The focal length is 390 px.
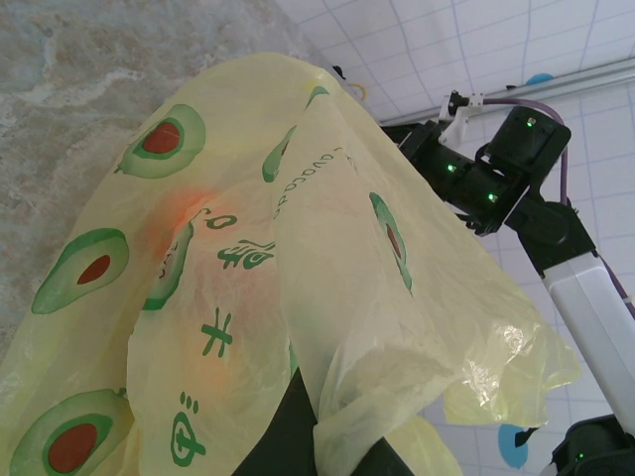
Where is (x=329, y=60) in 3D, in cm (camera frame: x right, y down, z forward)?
(2.3, -29.8, 64.4)

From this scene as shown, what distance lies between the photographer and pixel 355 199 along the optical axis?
12.0 cm

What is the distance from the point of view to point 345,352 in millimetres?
83

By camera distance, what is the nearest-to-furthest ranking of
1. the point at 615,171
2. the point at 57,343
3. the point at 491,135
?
1. the point at 57,343
2. the point at 615,171
3. the point at 491,135

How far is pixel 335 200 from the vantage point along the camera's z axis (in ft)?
0.390

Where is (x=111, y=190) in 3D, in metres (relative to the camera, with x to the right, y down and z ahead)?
(-0.113, -0.027, 0.214)

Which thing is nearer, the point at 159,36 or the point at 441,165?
the point at 159,36

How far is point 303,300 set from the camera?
0.317 ft

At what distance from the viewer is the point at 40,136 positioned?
0.215 meters

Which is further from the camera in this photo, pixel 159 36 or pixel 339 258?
pixel 159 36

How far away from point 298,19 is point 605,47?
0.520 meters

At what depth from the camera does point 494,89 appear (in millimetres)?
765

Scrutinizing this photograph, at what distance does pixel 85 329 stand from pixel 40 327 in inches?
0.90

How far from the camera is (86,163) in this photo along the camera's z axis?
0.238 meters

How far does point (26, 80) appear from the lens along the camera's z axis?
0.212 m

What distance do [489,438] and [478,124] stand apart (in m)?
0.630

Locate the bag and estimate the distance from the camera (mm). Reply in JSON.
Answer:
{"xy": [298, 248], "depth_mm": 106}

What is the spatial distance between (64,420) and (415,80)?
0.725 metres
